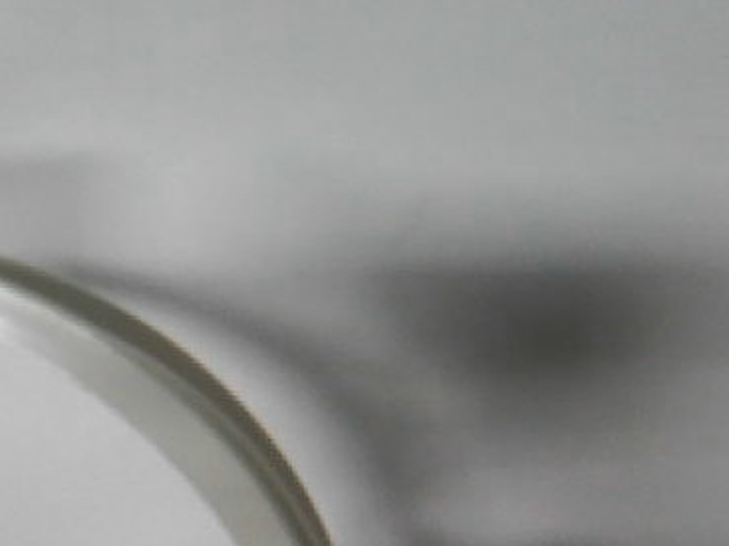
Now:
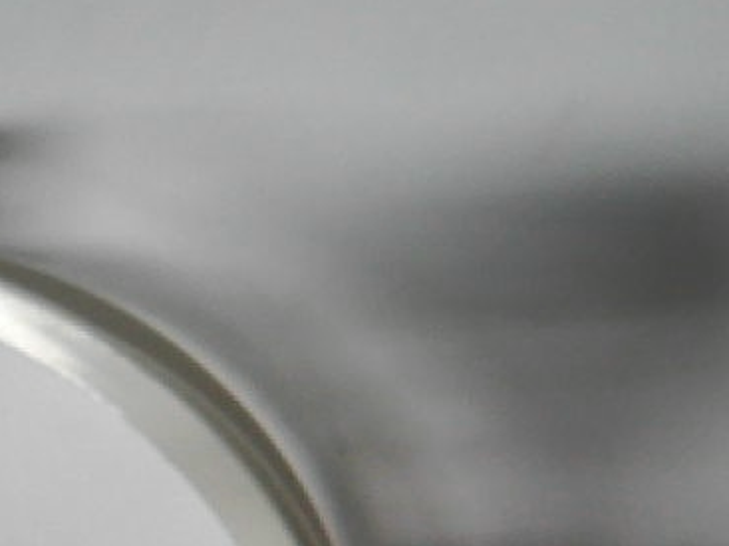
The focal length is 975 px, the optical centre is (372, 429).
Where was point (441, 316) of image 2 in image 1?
[302, 375]
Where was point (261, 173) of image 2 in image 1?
[153, 241]
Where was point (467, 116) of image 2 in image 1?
[333, 208]
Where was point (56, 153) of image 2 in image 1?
out of view
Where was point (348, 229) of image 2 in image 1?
[226, 294]
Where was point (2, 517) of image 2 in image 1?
out of view
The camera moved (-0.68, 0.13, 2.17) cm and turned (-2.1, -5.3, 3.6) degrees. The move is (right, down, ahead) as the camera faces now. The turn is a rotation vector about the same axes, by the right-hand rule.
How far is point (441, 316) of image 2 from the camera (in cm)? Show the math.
In image 1: (302, 375)
Lens distortion: small
With the camera's turn undone = (302, 375) rotated by (2.1, 5.3, -3.6) degrees = (388, 341)
Parallax in x = 388 − 441 = -53 px
Pixels from centre = 388 − 372 = 16 px
Depth = (focal length × move right − pixels from centre × move ahead) ÷ parallax = (975 × (-0.68) − 16 × 2.17) ÷ (-53) = (-663 − 34.72) ÷ (-53) = -697.72 ÷ (-53) = 13.2 cm
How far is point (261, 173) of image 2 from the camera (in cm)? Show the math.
In image 1: (153, 241)
Lens distortion: small
With the camera's turn undone = (153, 241) rotated by (2.1, 5.3, -3.6) degrees = (232, 218)
Parallax in y = 218 − 173 = 45 px
Pixels from centre = 218 − 429 = -211 px
Depth = (focal length × move down − pixels from centre × move ahead) ÷ parallax = (975 × 0.13 − (-211) × 2.17) ÷ 45 = (126.75 − (-457.87)) ÷ 45 = 584.62 ÷ 45 = 13.0 cm
